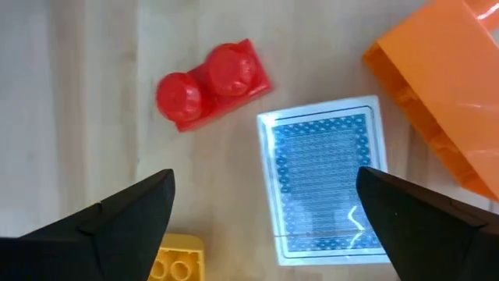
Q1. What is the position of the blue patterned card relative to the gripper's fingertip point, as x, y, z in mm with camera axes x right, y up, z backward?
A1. (33, -6, -31)

